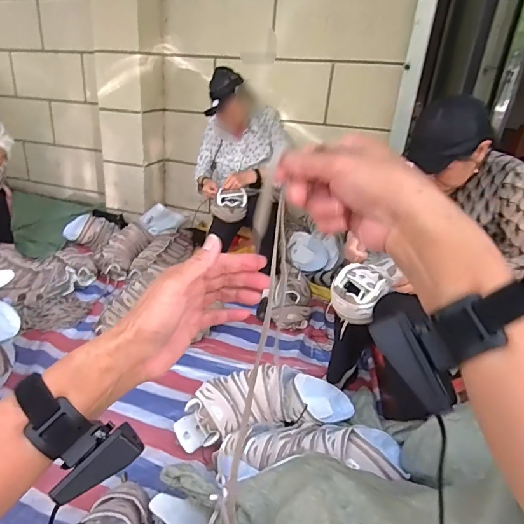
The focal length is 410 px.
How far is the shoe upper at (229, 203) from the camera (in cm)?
179.9
